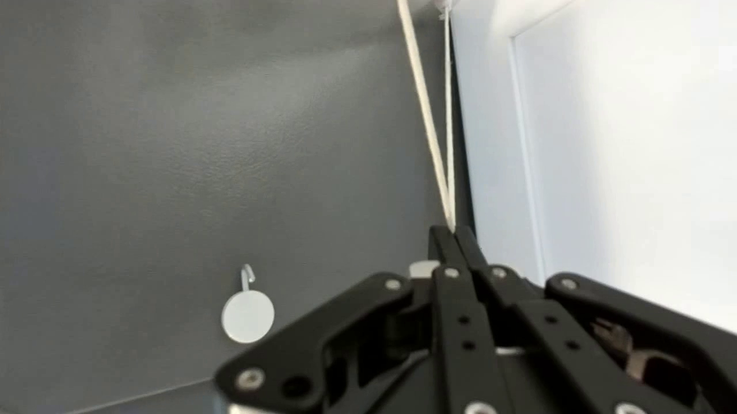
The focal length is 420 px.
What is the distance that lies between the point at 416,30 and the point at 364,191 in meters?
0.170

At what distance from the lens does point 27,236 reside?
225mm

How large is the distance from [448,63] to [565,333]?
0.358 m

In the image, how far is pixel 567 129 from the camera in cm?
30.3

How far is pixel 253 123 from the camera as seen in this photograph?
29.8cm

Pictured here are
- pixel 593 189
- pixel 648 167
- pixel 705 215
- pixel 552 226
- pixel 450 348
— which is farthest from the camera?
pixel 552 226

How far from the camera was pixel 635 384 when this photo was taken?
75mm

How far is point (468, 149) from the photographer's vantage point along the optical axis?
0.387 m

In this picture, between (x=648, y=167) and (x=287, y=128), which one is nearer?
(x=648, y=167)

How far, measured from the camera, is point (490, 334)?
0.303 ft

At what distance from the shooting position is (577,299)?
113 mm

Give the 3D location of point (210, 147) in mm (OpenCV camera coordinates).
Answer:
(-107, -40, 281)

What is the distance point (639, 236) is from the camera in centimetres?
26.5

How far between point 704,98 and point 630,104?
0.039 meters

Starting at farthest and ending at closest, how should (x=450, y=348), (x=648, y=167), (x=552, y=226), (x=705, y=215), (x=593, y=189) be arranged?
(x=552, y=226) → (x=593, y=189) → (x=648, y=167) → (x=705, y=215) → (x=450, y=348)

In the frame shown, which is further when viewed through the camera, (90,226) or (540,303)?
(90,226)

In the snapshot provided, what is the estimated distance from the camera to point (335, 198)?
32.6 centimetres

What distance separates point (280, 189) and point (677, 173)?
250 millimetres

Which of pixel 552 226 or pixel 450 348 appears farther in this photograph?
pixel 552 226

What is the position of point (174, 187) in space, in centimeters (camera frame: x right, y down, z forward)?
(-12.4, -1.3, 26.6)

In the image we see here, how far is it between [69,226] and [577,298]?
10.02 inches

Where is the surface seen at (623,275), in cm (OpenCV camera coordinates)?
(16.3, 4.4, 27.4)

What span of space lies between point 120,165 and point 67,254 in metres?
0.057
